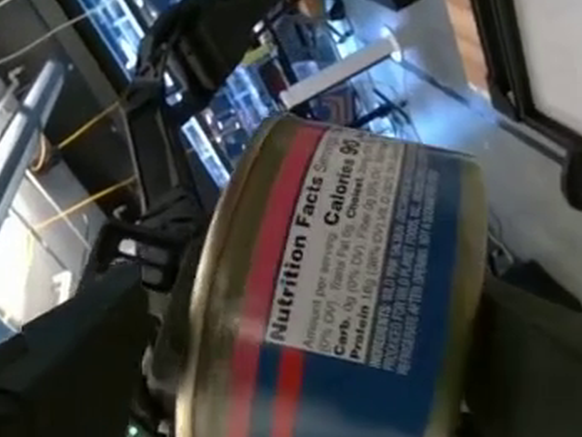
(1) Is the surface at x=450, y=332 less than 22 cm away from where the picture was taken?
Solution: Yes
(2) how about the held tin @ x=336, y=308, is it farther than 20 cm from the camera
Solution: No
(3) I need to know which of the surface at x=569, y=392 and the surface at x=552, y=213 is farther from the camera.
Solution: The surface at x=552, y=213
